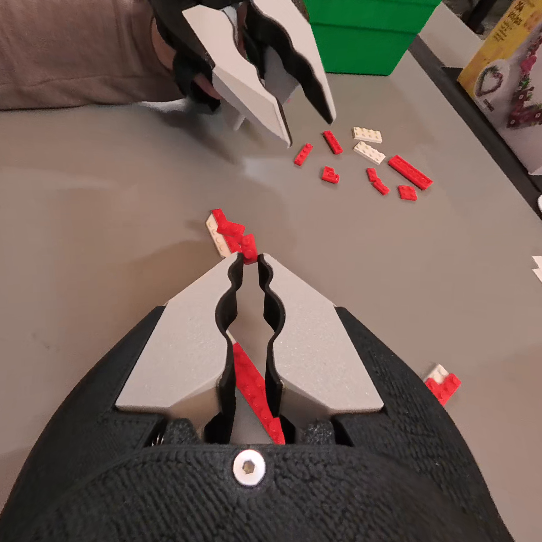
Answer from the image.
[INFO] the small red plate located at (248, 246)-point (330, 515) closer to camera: point (330, 515)
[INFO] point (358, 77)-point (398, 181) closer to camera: point (398, 181)
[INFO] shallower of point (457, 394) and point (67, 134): point (457, 394)
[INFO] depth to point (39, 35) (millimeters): 211
